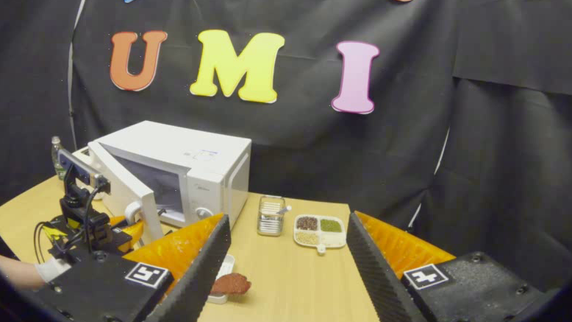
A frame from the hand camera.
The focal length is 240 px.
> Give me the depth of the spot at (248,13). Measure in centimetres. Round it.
76 cm
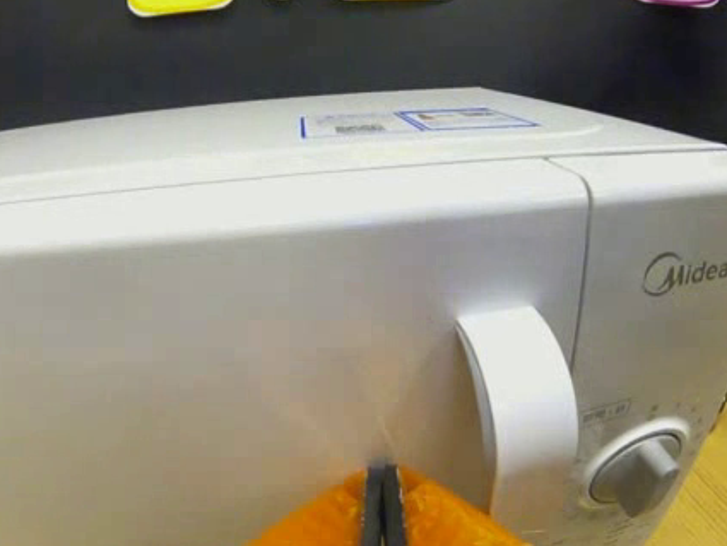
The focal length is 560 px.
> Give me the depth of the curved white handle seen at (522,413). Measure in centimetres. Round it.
11 cm
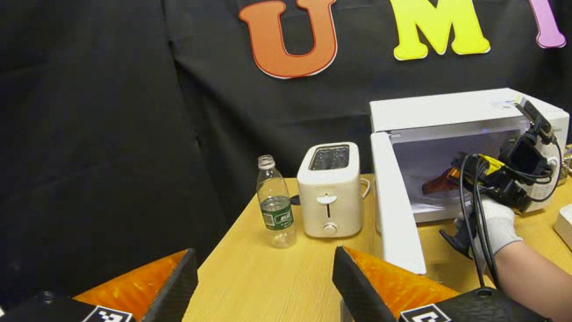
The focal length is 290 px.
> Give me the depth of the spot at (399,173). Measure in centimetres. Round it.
30 cm
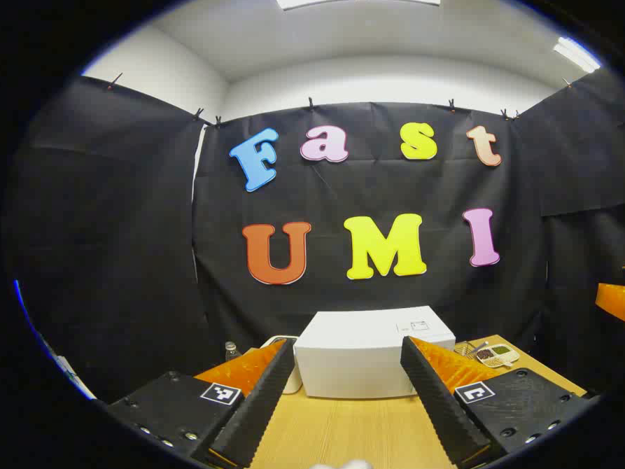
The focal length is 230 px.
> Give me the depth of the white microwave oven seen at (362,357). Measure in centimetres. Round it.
42 cm
